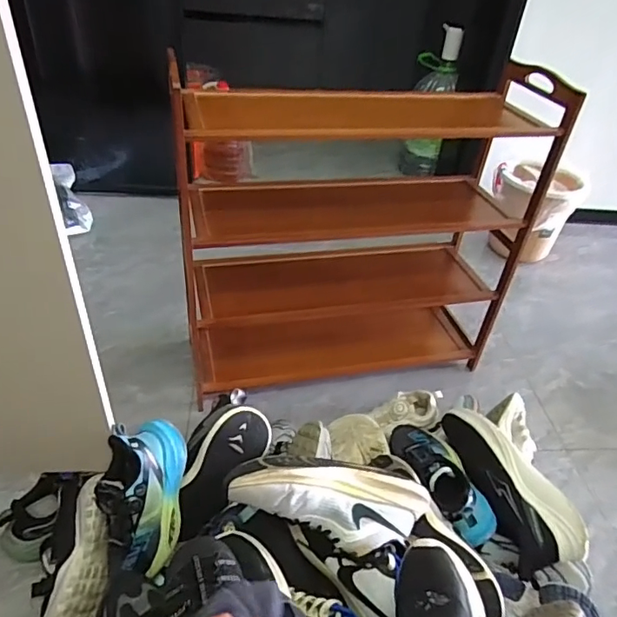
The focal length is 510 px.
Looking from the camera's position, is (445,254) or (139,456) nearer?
(139,456)

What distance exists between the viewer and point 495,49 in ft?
4.979

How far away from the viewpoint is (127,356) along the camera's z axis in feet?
3.900

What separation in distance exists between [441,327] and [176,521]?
77.5 centimetres

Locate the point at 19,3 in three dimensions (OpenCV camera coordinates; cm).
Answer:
(-121.8, -128.4, 214.1)

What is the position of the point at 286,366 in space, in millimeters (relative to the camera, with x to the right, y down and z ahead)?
(-53, 137, 1205)

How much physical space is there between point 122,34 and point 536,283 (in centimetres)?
206.7

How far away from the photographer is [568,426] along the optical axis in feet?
3.702

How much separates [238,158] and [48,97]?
3.773 ft

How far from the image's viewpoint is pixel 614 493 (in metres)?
0.982

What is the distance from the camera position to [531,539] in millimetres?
742

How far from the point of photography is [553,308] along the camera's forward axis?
153.6 centimetres

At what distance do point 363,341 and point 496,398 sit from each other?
0.336 meters

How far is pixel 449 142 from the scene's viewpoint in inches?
72.83

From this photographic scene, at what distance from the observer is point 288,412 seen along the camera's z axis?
1.085 metres

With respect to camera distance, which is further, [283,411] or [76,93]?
[76,93]

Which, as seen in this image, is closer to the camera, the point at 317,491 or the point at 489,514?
the point at 317,491

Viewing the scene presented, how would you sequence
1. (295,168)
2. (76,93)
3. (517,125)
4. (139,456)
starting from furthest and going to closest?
(76,93), (295,168), (517,125), (139,456)

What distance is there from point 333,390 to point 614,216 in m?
1.440

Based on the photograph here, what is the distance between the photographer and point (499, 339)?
1.321 m

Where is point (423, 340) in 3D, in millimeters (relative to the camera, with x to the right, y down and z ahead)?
(282, 78, 1242)

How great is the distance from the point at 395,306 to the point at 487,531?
1.923 ft

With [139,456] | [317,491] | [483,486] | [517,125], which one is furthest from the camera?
[517,125]
